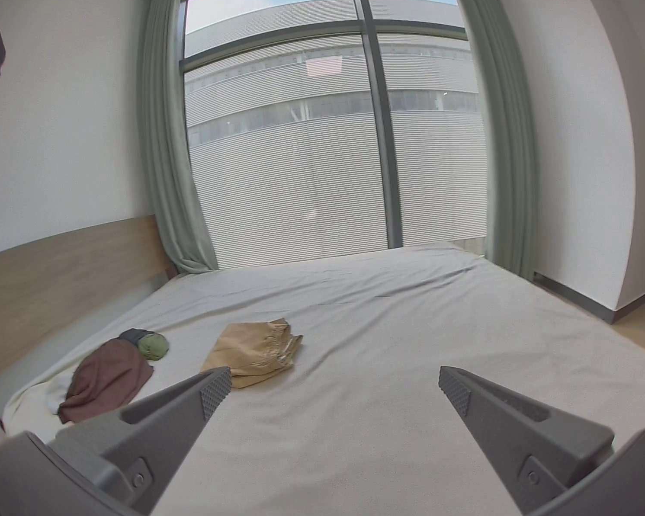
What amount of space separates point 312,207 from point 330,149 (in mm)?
420

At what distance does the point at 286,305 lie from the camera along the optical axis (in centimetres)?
87.4

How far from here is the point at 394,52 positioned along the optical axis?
1179 millimetres

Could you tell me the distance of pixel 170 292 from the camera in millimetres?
1189

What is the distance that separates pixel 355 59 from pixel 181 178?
4.839ft

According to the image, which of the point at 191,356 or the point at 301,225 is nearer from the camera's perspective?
the point at 191,356

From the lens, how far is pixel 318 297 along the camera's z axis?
903mm

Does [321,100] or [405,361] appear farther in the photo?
[321,100]

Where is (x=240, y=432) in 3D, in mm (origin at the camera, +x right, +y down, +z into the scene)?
(-165, 341, 360)

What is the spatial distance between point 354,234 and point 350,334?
3.405 ft

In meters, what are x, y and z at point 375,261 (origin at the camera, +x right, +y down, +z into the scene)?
(0.299, 0.017, 1.252)

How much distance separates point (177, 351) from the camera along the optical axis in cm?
63.3

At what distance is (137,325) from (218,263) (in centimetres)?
85.4

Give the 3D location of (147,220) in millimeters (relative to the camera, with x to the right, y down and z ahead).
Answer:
(-1187, -248, 1290)

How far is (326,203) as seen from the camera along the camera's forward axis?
152.9cm

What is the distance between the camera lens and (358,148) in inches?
56.73

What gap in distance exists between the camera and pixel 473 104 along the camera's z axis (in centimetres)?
119.5

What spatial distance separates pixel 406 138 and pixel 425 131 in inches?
5.79

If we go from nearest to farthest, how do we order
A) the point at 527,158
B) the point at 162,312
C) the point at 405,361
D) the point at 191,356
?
the point at 405,361
the point at 191,356
the point at 162,312
the point at 527,158

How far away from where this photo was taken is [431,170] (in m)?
1.349

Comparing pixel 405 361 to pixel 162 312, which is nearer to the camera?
pixel 405 361

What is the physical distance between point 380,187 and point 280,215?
2.384ft

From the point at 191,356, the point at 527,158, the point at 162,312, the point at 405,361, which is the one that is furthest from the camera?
the point at 527,158
